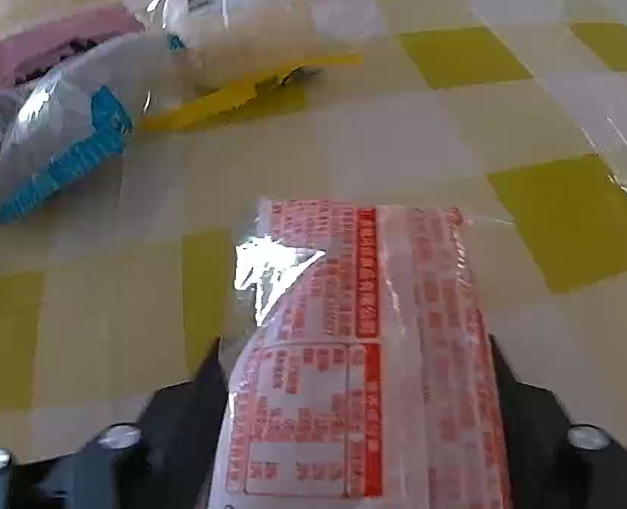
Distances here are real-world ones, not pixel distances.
The spot at pixel (96,174) from the spot at pixel (547,114), distance?
=> 20.0 cm
Is the spot at pixel (96,174) farther from the camera than the spot at pixel (191,419)?
=> Yep
How far into the scene is the spot at pixel (325,165), counting from the camera?
=> 17.3 cm
